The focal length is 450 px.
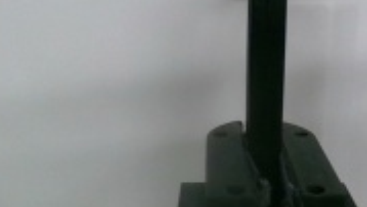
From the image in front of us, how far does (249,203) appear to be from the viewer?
0.253ft

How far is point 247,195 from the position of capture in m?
0.077

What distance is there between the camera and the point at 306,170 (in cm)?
8.4

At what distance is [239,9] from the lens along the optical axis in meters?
0.171

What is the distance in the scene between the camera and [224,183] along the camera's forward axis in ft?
0.268

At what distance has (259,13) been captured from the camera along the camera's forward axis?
0.087 metres
